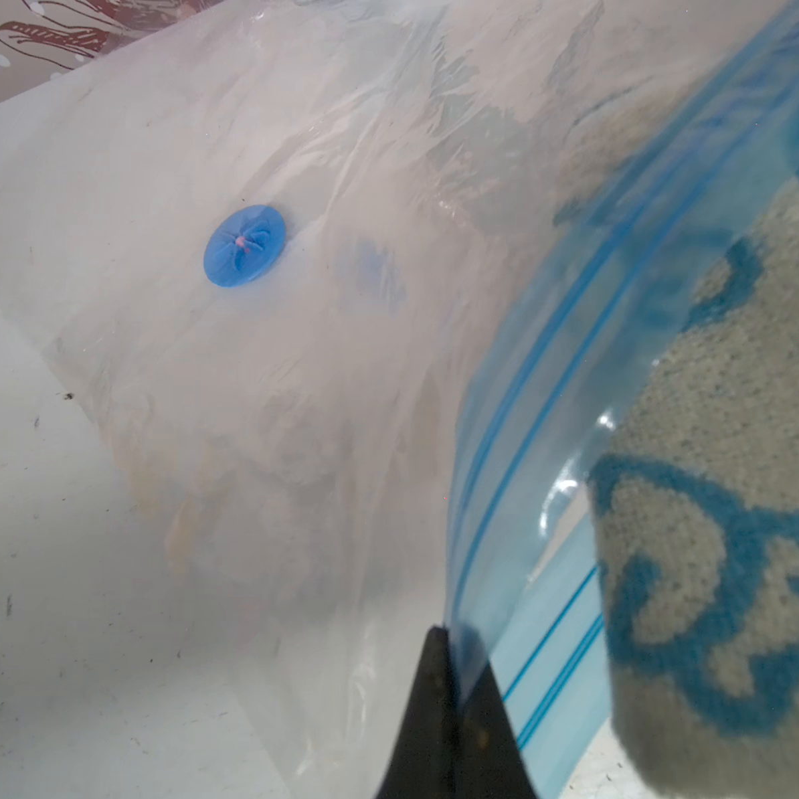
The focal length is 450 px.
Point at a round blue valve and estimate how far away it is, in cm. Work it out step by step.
Position in the image: (245, 246)
Endpoints: (215, 283), (274, 209)
Size in the image = √((274 - 215)² + (283 - 209)²) = 95 px
True size ≈ 5.6 cm
Depth = focal length × true size / size in the image = 450 × 5.6 / 95 = 26.5 cm
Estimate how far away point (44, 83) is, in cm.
35.4
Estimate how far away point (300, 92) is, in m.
0.302
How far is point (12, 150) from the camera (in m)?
0.340
